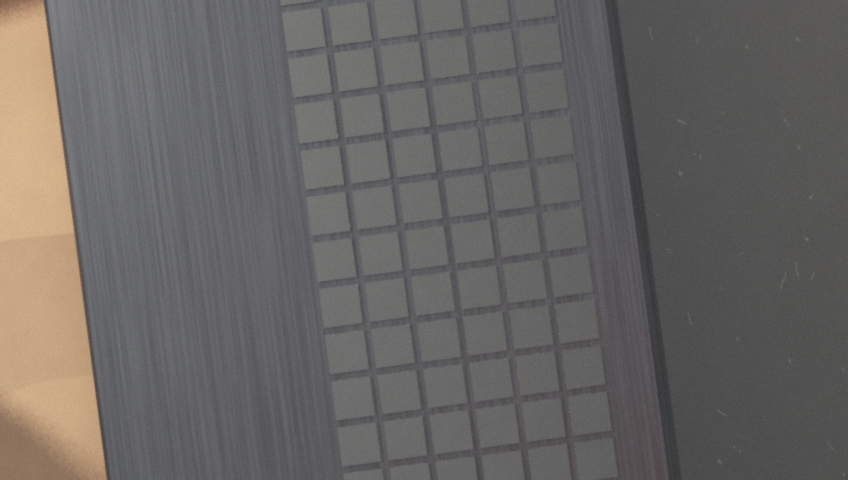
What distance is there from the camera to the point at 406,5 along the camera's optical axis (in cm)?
56.7

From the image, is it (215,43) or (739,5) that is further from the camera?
(215,43)

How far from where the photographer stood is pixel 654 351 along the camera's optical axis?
56.5 centimetres

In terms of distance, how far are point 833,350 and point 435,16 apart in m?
0.210

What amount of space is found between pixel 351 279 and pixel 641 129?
132 millimetres

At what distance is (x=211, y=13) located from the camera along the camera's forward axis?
56.8 cm

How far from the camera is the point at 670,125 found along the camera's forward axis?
1.761 feet

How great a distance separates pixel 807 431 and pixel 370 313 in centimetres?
18.0

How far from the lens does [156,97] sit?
0.568 metres

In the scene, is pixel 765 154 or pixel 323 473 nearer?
pixel 765 154

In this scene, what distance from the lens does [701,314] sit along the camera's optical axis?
53.3cm

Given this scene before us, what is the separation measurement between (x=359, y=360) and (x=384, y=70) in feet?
0.390

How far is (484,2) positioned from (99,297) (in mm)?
198

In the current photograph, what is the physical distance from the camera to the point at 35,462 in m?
0.579

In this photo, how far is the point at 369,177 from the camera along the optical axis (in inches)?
22.31

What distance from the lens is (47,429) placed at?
579 mm

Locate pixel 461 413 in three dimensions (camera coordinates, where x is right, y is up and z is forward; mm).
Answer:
(15, -71, 566)

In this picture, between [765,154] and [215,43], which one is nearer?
[765,154]

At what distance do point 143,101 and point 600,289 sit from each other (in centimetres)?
20.2

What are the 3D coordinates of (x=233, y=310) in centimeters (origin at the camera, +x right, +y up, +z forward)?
(-7.8, -2.9, 56.7)

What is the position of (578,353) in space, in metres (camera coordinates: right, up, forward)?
(0.063, -0.046, 0.566)
